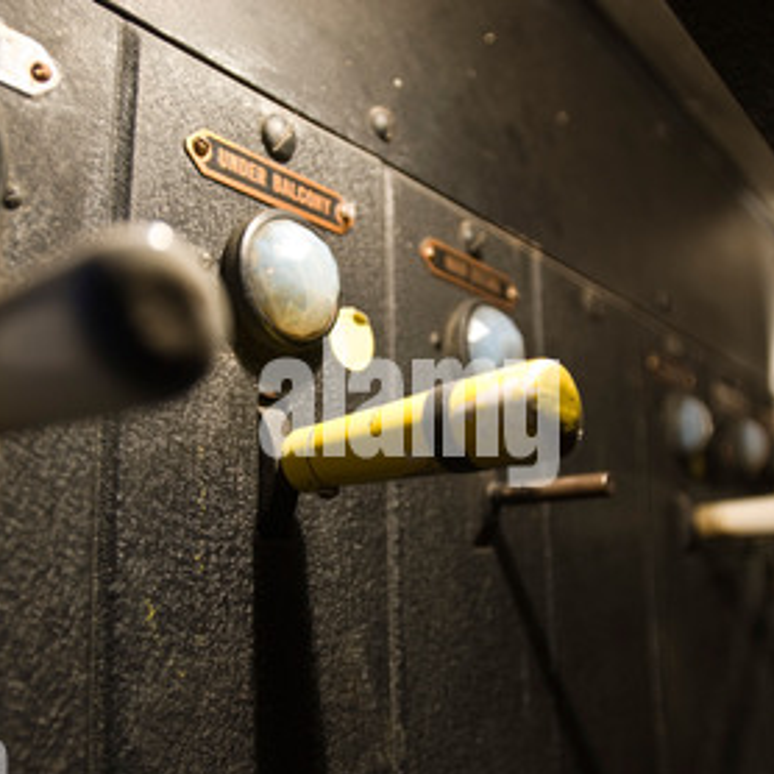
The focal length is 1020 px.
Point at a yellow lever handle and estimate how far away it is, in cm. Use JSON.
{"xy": [444, 430], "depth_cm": 28.3}
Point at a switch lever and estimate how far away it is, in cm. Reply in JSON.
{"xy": [48, 349], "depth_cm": 19.2}
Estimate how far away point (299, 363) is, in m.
0.387
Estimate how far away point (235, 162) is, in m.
0.374
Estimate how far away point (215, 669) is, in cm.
34.2
